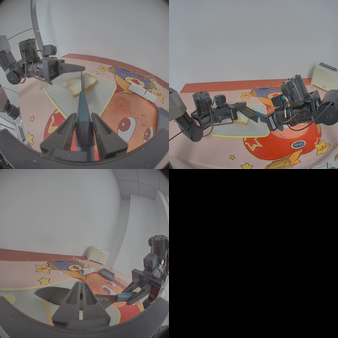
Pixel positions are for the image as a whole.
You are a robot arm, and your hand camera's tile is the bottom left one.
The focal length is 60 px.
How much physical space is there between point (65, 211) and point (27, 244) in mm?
301

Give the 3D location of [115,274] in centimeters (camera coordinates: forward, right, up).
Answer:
(45.2, 27.2, -18.3)

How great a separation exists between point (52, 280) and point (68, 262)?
0.642ft

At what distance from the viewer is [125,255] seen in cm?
113.6

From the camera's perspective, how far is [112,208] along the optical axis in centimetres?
87.7

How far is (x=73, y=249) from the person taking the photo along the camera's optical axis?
0.504 metres

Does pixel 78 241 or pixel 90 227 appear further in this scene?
pixel 90 227

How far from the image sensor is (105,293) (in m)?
0.179

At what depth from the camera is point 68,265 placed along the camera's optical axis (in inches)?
11.81

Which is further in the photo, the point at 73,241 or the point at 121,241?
the point at 121,241

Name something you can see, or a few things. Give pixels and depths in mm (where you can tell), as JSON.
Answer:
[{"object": "knife", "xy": [106, 298]}, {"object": "small white box", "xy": [87, 270], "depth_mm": 270}, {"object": "dark grey tray", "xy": [106, 273], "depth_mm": 363}]

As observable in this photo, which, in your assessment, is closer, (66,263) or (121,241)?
(66,263)

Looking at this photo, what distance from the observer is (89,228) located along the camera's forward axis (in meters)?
0.574

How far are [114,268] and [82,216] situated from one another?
1275 millimetres

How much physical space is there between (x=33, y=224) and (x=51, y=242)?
0.148 m

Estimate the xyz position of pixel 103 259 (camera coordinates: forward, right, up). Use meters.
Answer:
(0.630, 0.208, -0.070)

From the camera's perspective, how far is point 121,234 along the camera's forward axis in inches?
48.22

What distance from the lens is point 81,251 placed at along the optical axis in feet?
2.000
